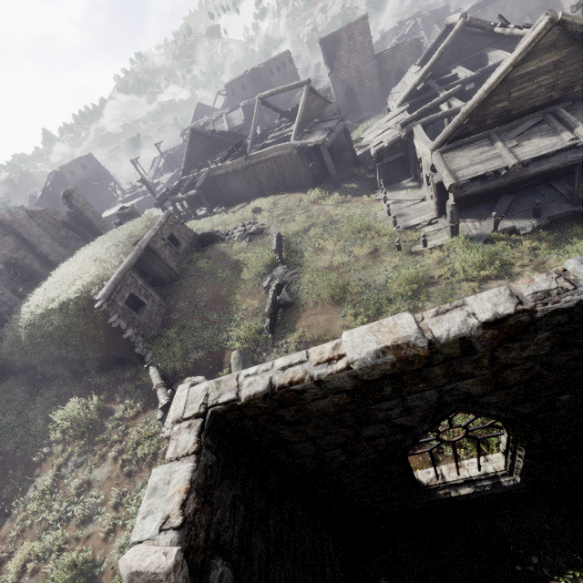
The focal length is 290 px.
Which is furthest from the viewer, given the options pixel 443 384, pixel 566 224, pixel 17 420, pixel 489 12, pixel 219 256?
pixel 489 12

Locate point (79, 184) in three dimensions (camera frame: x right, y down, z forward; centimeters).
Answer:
(-3808, -1924, 5241)

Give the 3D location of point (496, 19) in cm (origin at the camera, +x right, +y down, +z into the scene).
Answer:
(2813, -3740, 4009)

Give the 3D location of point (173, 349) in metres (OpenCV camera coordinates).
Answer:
(-4.74, 2.32, 11.70)

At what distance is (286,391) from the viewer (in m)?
3.05

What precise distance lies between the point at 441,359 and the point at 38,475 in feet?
40.3

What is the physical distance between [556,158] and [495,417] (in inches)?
483

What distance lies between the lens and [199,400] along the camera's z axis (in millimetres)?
3312

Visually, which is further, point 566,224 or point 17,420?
point 566,224

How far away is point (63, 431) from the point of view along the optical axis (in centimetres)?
1008

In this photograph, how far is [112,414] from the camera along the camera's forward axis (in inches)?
402

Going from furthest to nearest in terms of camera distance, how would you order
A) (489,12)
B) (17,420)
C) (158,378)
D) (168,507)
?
1. (489,12)
2. (17,420)
3. (158,378)
4. (168,507)

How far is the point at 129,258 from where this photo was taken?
13234mm

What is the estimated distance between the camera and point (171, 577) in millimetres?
2098

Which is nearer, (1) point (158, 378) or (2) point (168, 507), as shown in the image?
(2) point (168, 507)

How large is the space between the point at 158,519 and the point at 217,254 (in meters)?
15.8

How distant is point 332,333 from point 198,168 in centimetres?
2363

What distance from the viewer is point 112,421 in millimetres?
9984

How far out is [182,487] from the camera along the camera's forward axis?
8.59 feet

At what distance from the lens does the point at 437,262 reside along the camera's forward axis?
496 inches

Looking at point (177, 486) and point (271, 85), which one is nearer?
point (177, 486)

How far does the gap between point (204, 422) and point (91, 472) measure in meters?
8.60

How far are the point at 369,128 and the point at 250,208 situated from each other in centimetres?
1045
